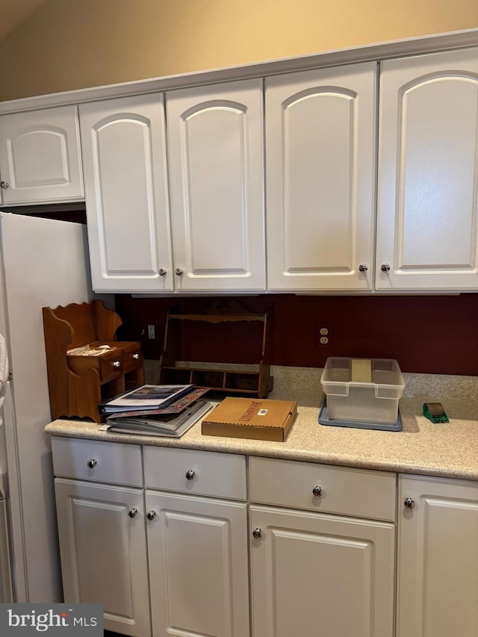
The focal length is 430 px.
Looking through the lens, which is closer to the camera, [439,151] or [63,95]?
[439,151]

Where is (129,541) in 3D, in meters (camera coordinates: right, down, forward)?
(-0.43, 0.87, 1.68)

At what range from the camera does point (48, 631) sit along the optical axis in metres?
1.36

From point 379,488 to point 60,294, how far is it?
1.43m

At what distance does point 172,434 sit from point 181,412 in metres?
0.14

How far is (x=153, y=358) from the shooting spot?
2.25 metres

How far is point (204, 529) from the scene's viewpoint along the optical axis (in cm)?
158

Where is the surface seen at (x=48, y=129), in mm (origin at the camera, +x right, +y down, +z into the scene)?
(-838, -830, 1880)

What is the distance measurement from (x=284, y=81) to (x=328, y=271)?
2.36 ft

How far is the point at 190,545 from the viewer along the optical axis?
1.60 m

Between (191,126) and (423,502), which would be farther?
(191,126)

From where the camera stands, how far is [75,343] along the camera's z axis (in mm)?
1828

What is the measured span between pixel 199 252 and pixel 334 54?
861 millimetres

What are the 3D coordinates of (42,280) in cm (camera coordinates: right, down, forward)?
(-78, -15, 170)

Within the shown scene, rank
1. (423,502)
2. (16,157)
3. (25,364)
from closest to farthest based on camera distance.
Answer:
(423,502), (25,364), (16,157)

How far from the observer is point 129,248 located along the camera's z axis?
1841mm

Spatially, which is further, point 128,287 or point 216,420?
point 128,287

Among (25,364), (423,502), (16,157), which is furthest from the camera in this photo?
(16,157)

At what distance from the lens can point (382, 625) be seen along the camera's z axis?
143 cm

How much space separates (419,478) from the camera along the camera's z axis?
1344 mm

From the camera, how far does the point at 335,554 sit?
1441 mm

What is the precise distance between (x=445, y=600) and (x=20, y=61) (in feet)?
9.77

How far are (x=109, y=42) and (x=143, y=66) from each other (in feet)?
0.70
